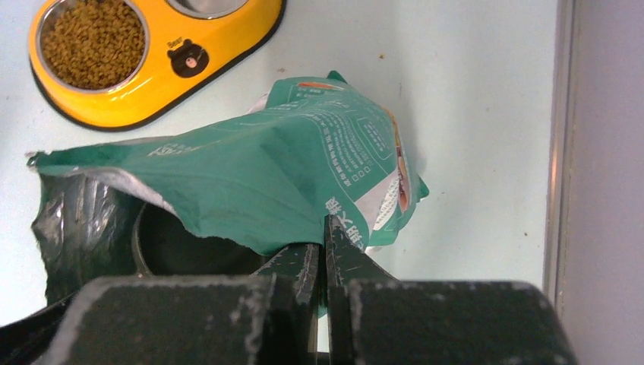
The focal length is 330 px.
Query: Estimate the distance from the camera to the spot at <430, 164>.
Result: Approximately 48.7 cm
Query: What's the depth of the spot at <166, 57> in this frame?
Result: Approximately 42.3 cm
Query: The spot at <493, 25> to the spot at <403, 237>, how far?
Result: Approximately 36.3 cm
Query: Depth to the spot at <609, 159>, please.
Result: Approximately 47.6 cm
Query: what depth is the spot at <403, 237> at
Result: Approximately 47.7 cm
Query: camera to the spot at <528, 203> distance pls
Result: Approximately 49.5 cm
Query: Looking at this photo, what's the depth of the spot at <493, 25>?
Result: Approximately 51.1 cm
